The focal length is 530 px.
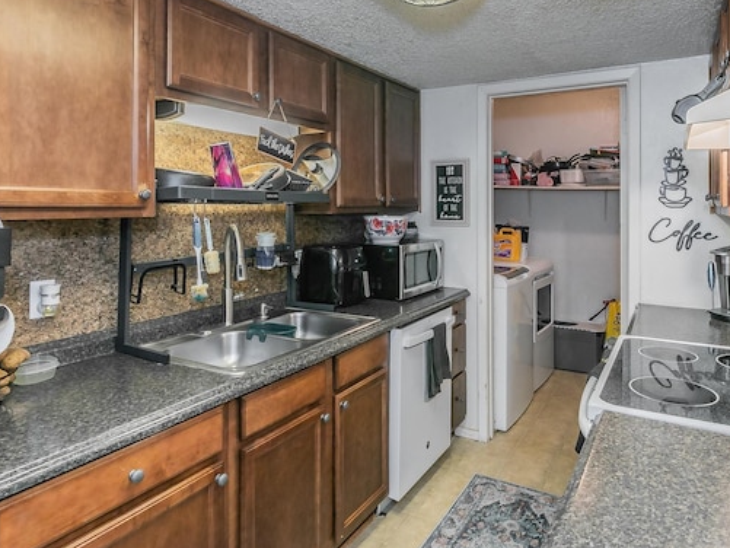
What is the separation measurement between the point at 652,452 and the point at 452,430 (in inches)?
80.7

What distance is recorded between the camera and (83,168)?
1533mm

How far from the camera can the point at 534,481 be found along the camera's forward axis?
2662 millimetres

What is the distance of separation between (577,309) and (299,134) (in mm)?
3085

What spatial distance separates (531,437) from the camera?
10.4 feet

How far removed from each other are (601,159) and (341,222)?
7.21ft

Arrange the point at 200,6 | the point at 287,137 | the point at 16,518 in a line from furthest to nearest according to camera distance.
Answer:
the point at 287,137 > the point at 200,6 > the point at 16,518

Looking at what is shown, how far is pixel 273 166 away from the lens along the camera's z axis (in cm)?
207

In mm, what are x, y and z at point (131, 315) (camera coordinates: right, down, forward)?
(-834, 150, 1966)

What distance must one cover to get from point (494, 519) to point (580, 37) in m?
2.14

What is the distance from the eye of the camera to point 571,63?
259cm

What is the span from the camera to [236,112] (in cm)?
209

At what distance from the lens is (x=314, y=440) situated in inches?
75.6

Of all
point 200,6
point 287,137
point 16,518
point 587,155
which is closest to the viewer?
point 16,518

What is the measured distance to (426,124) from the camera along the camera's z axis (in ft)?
10.6

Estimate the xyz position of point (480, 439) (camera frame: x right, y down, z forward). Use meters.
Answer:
(0.70, 1.00, 3.17)

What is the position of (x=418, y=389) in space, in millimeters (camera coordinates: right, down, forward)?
(263, 558, 2536)

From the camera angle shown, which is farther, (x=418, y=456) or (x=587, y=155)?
(x=587, y=155)

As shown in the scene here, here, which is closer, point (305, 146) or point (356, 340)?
point (356, 340)

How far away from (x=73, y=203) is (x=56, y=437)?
0.64 m

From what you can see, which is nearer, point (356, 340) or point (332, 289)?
point (356, 340)

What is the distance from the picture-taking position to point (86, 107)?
1534 mm

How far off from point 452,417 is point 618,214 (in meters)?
2.43
